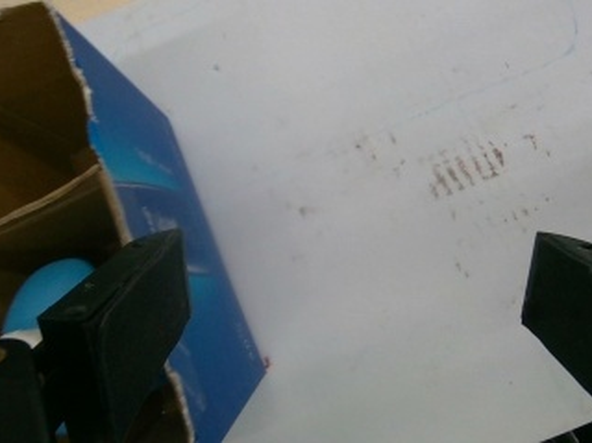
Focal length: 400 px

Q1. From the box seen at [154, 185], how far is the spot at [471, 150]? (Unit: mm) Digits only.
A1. 265

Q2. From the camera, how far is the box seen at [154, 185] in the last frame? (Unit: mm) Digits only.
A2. 262

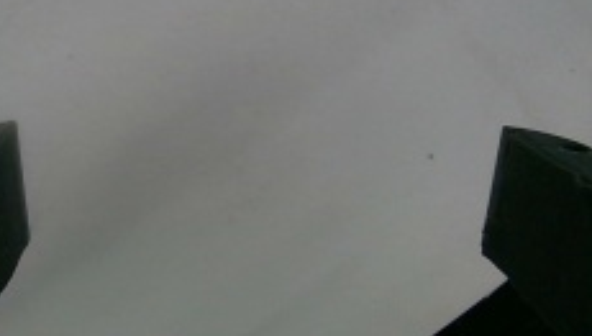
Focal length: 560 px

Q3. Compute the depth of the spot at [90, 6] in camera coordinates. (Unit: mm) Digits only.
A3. 163

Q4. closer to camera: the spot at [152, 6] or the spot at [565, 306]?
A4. spot at [565, 306]

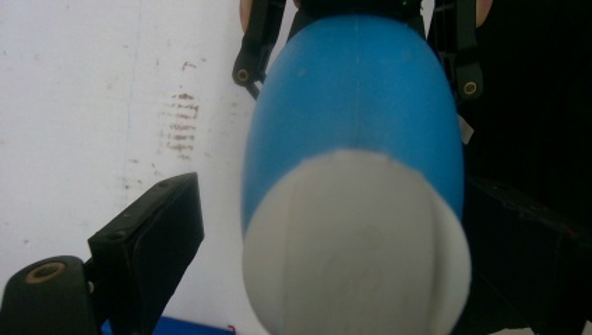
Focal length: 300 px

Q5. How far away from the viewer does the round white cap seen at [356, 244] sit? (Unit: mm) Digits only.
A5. 65

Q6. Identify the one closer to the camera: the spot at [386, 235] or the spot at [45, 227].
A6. spot at [386, 235]

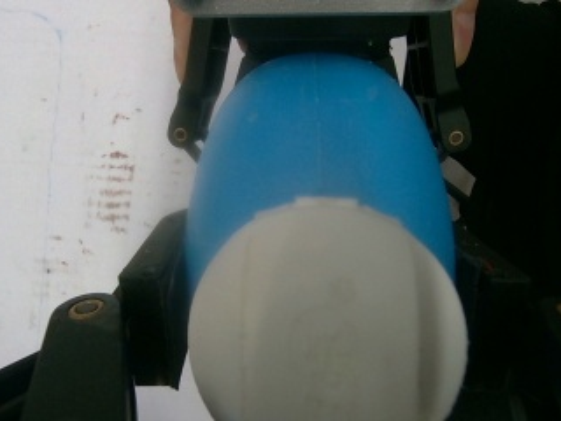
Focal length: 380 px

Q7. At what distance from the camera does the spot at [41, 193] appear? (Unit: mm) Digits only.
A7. 336

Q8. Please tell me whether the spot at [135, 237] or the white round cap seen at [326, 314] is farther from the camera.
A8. spot at [135, 237]

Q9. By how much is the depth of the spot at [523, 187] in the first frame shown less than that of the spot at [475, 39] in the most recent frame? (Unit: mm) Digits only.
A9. 73

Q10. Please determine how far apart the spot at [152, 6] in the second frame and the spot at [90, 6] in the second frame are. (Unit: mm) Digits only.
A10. 19

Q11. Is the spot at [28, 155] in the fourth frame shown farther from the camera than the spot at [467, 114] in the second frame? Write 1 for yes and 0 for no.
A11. 1

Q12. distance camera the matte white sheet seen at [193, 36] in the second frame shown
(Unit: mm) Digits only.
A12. 173

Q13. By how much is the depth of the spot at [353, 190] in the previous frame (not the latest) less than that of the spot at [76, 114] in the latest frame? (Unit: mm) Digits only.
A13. 266

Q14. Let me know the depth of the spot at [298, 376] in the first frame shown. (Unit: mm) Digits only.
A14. 347

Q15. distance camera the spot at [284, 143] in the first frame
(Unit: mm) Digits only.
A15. 364

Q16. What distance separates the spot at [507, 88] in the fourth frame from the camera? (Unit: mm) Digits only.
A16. 410

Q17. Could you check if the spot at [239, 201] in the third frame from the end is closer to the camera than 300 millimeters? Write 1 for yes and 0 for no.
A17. 1

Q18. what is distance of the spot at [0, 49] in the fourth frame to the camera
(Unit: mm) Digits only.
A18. 331

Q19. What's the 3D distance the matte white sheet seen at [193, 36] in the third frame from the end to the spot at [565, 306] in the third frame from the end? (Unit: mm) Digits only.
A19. 126

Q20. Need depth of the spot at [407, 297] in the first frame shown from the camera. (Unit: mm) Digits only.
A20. 344

